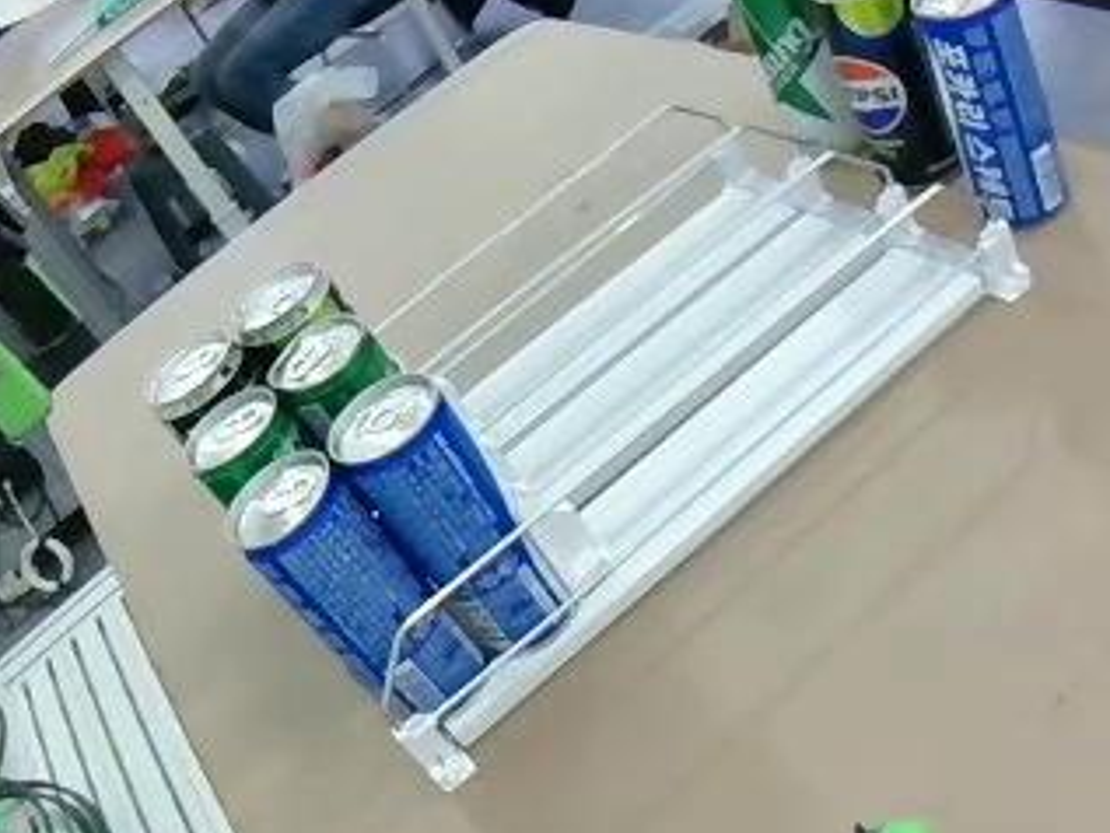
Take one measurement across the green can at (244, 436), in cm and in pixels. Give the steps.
Real size: about 4.8 cm
Endpoints: (196, 476), (281, 408)
Size in the image = sqrt((281 - 196)^2 + (476 - 408)^2) = 109 px
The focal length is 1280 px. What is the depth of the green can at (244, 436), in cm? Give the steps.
Distance = focal length * real size / size in the image = 1280 * 4.8 / 109 = 56.4 cm
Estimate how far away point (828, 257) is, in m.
0.679
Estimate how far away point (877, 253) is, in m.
0.662
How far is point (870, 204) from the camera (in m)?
0.709
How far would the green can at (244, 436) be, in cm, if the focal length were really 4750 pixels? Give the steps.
Distance = focal length * real size / size in the image = 4750 * 4.8 / 109 = 209.2 cm
